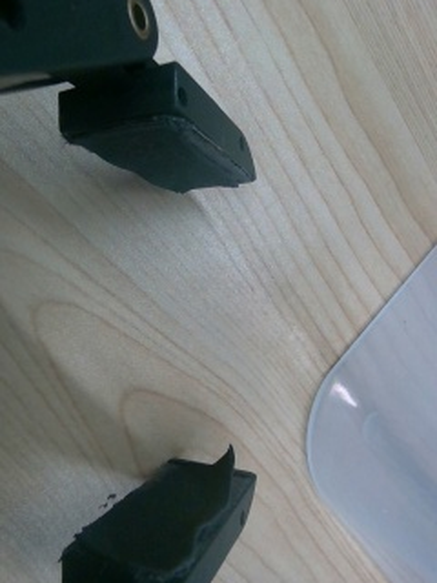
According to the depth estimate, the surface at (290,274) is 4.8 inches from the camera.
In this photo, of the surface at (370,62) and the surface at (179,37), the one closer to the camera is the surface at (179,37).
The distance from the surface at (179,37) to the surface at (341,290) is 3.5 inches.
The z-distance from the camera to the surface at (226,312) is 4.5 inches.
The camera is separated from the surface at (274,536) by 4.7 inches.
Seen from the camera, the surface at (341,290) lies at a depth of 5.1 inches.
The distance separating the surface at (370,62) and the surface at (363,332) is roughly 3.6 inches.
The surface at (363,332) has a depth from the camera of 5.3 inches.
